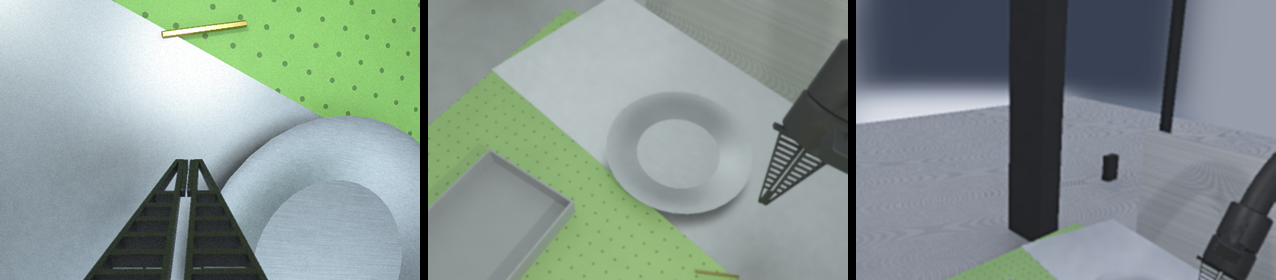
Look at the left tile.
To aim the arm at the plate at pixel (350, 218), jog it 0.114 metres right and 0.099 metres down.
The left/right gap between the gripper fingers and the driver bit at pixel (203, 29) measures 0.005 metres right.
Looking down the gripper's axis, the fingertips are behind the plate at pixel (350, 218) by 0.073 metres.
